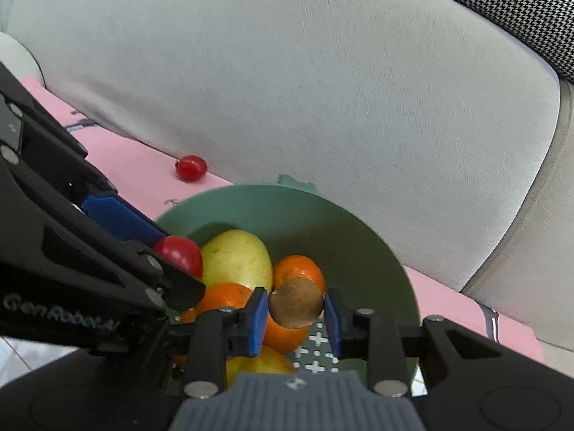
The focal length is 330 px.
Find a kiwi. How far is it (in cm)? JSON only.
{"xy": [295, 303], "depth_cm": 13.7}
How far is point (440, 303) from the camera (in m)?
0.30
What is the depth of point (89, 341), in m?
0.06
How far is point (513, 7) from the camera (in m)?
0.23
